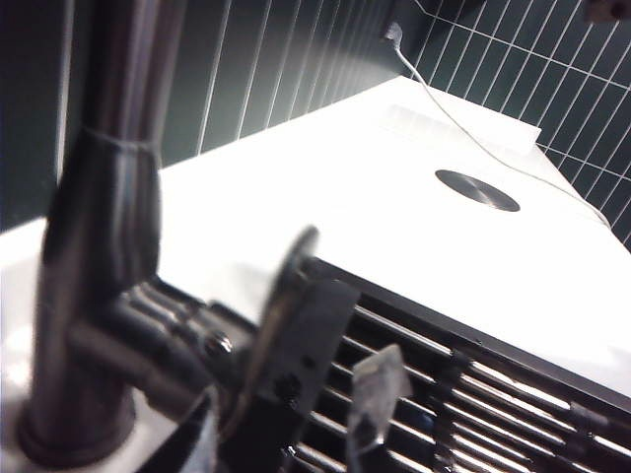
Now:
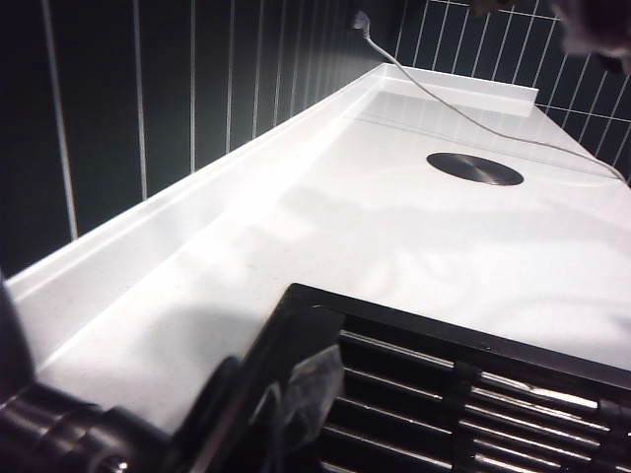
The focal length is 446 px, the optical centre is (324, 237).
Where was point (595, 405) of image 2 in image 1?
[566, 406]
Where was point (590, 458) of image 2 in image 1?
[552, 453]
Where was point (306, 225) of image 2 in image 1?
[325, 209]
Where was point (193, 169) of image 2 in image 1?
[238, 137]
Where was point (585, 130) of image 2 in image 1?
[578, 175]
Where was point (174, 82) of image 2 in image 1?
[242, 54]
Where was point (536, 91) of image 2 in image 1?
[539, 130]
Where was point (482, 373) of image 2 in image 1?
[474, 363]
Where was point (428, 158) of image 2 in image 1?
[436, 172]
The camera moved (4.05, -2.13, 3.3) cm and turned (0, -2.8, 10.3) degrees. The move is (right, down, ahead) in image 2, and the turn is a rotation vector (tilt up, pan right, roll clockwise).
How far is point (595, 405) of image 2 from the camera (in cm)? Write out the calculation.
In image 1: (566, 406)
Lens distortion: small
Corrected for the turn = (566, 406) rotated by (0, 2.8, -10.3) degrees = (622, 362)
Disparity in y = 362 − 405 = -43 px
Pixels from centre = 362 − 237 = 125 px
Depth = (focal length × move down − pixels from centre × move ahead) / disparity = (446 × (-2.13) − 125 × 3.3) / (-43) = (-949.98 − 412.5) / (-43) = -1362.48 / (-43) = 31.7 cm
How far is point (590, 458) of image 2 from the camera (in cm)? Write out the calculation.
In image 1: (552, 453)
Lens distortion: small
Corrected for the turn = (552, 453) rotated by (0, 2.8, -10.3) degrees = (617, 412)
Disparity in y = 412 − 458 = -46 px
Pixels from centre = 412 − 237 = 175 px
Depth = (focal length × move down − pixels from centre × move ahead) / disparity = (446 × (-2.13) − 175 × 3.3) / (-46) = (-949.98 − 577.5) / (-46) = -1527.48 / (-46) = 33.2 cm
